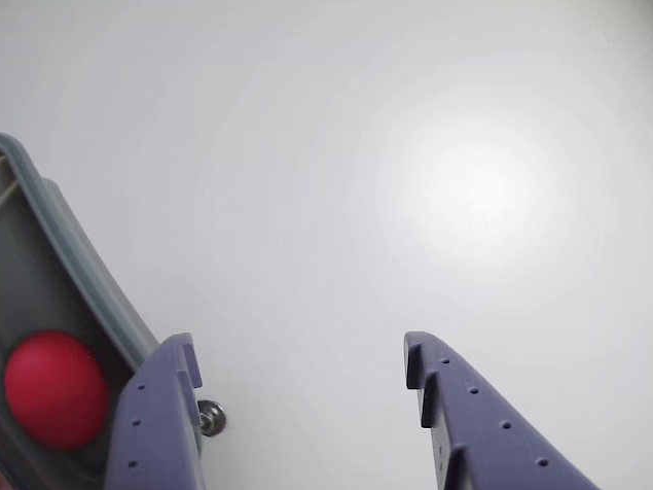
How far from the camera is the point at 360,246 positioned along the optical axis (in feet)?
0.886

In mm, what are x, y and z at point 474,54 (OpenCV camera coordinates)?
(75, -99, 270)

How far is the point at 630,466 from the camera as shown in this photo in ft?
0.839

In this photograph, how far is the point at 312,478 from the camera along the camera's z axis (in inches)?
10.64

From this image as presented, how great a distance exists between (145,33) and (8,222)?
0.132 metres

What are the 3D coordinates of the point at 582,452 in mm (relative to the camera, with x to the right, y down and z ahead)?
(136, 113, 259)

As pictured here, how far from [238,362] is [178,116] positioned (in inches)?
5.09

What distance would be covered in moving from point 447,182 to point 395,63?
6.7cm

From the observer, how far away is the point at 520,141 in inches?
10.46

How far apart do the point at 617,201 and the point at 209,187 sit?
0.211 metres

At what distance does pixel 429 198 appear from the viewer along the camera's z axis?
0.880 ft

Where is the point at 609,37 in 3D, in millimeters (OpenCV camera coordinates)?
(157, -118, 263)

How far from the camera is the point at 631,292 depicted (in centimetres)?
25.9

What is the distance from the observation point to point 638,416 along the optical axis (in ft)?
0.842

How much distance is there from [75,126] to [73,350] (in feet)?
0.410

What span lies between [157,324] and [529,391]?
0.193m

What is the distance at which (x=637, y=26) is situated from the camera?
26.2 centimetres

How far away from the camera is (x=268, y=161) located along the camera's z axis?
274 millimetres
